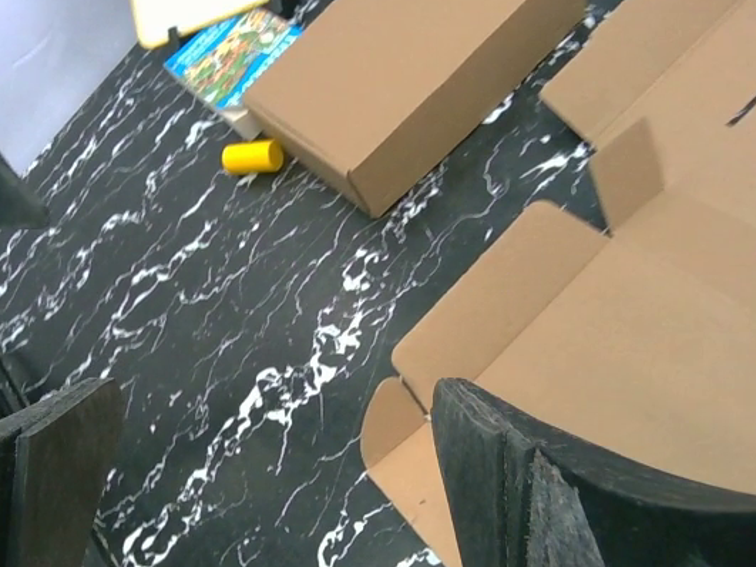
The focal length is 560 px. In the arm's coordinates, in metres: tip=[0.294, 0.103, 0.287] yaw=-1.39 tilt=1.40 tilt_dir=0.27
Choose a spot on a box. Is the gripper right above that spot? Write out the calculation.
Box: pixel (405, 64)
Where the gripper would land: (466, 529)
Error right in the image ≈ 0.017 m (as if seen from straight overhead; perspective puts the point's pixel left of the landing spot)
Error up in the image ≈ 0.362 m
Image right, in the arm's axes = (cos(yaw), sin(yaw)) = (cos(-1.39), sin(-1.39)) = (0.180, -0.984)
Image up, in the arm's axes = (-sin(yaw), cos(yaw)) = (0.984, 0.180)
Move = error right · image right + error up · image up = 0.017 · (0.180, -0.984) + 0.362 · (0.984, 0.180) = (0.359, 0.048) m
Goal = tip + move = (0.294, 0.103) + (0.359, 0.048) = (0.653, 0.151) m
Distance to move = √(0.359² + 0.048²) = 0.362 m
Lined up (within 0.02 m)? 0.362 ≥ 0.02, so no
